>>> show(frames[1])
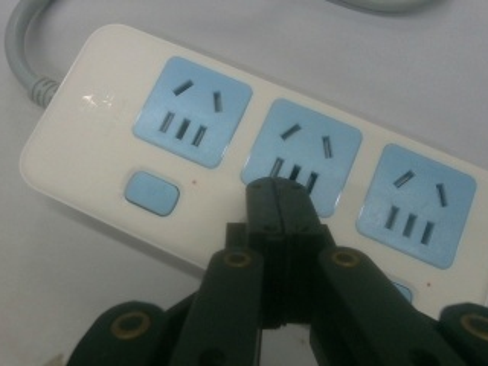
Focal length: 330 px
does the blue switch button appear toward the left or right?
left

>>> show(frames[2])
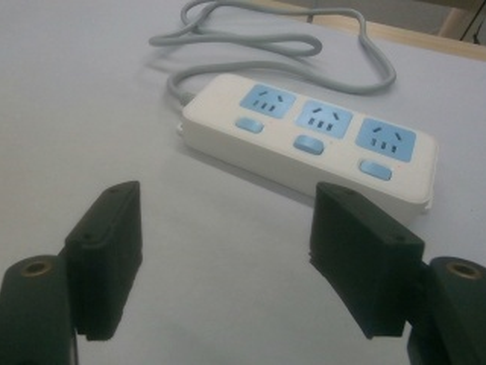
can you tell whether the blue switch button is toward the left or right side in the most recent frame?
right

